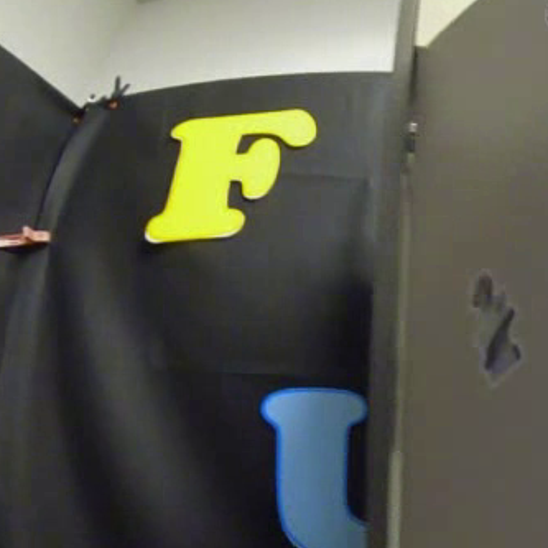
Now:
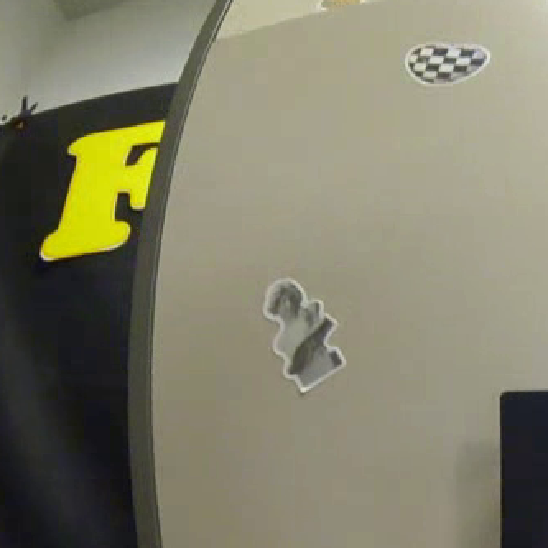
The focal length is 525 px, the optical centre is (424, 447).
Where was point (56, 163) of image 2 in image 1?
[157, 146]
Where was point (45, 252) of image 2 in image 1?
[150, 234]
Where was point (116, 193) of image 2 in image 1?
[227, 180]
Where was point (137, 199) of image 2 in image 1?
[252, 189]
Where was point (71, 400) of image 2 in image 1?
[178, 385]
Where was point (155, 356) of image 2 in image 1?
[404, 350]
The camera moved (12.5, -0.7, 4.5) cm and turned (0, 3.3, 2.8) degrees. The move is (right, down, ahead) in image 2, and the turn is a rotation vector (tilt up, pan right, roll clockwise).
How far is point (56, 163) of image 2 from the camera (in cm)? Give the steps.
Same point in image 1: (157, 146)
Lens distortion: too large to triangulate
Depth: about 67.4 cm
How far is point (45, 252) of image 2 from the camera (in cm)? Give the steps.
Same point in image 1: (150, 234)
Lens distortion: too large to triangulate
Depth: about 68.5 cm
